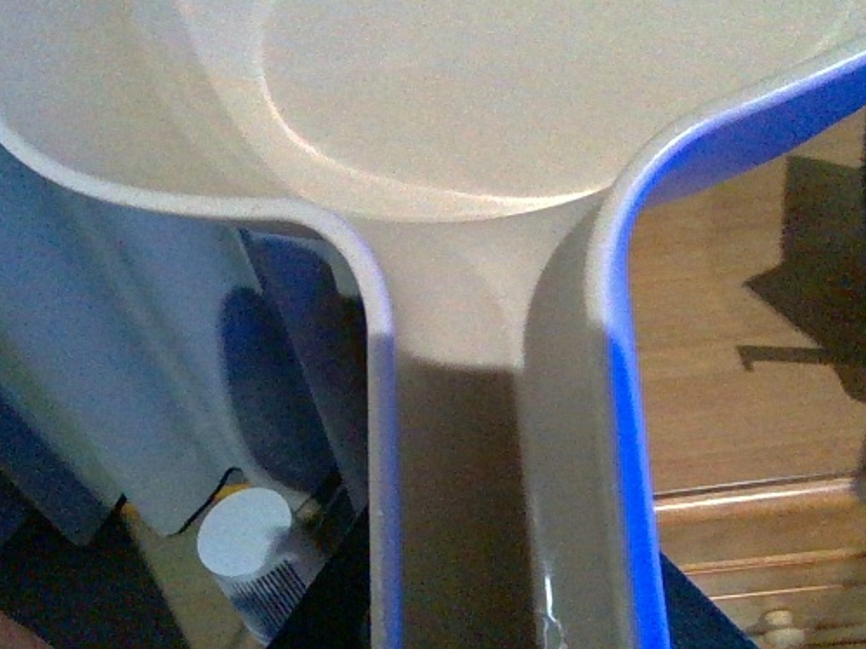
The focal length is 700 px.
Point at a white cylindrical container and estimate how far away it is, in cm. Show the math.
Position in the image: (259, 554)
Edge pixels: (222, 587), (303, 530)
Apparent size = √((303 − 222)² + (587 − 530)²) = 99 px
True size ≈ 10.4 cm
Distance = focal length × true size / apparent size = 700 × 10.4 / 99 = 73.5 cm
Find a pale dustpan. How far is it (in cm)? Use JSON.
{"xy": [464, 106], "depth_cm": 16.5}
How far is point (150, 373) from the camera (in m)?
0.817
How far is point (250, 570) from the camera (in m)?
0.739
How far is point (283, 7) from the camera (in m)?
0.184
